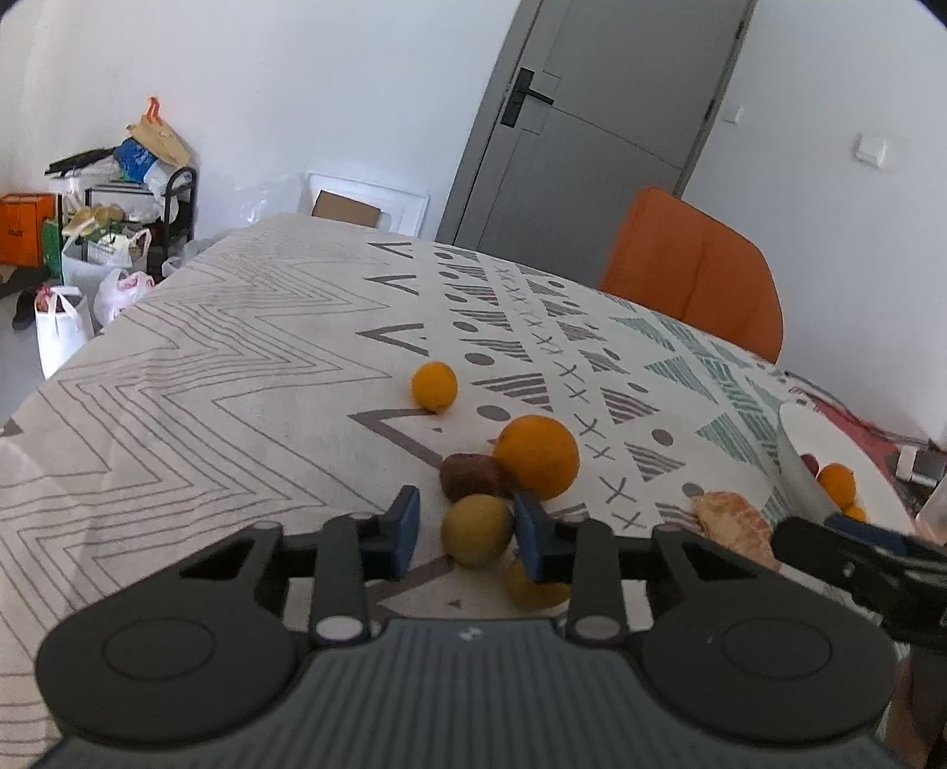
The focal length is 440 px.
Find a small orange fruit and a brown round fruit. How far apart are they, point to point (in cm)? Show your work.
Small orange fruit: at (534, 449), depth ≈ 17.9 cm
Brown round fruit: at (478, 524), depth ≈ 14.4 cm
Difference across the image ≈ 3.2 cm
Depth difference = 17.9 − 14.4 = 3.5 cm
Straight-line distance = √(difference across the image² + depth difference²) = √(3.2² + 3.5²) = 4.7 cm
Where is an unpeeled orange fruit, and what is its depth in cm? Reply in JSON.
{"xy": [836, 479], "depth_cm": 26.7}
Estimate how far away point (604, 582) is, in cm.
7.2
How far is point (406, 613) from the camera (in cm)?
13.5
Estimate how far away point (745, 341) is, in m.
0.788
